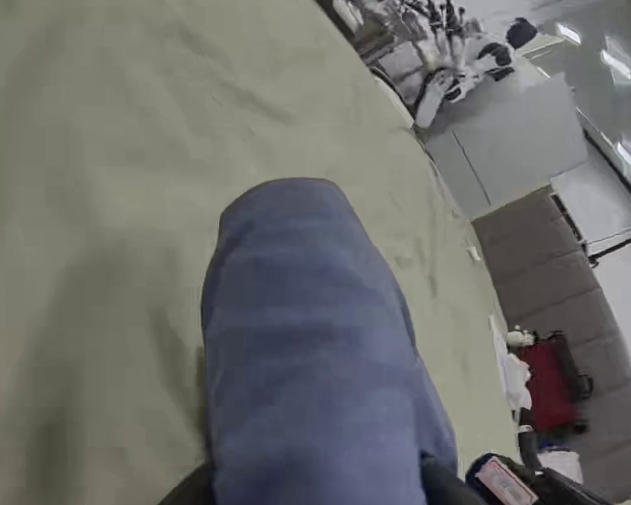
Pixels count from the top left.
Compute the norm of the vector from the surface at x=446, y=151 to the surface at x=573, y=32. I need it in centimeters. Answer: Close to 578.5 cm.
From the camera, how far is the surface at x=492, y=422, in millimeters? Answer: Roughly 514 mm from the viewpoint.
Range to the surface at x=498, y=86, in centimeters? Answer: Its depth is about 293.7 cm.
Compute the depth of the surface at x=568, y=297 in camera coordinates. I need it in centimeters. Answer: That's 91.2 cm.
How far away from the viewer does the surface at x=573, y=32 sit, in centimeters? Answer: The surface at x=573, y=32 sits about 513.9 cm away.
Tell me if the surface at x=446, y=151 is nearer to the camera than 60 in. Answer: No
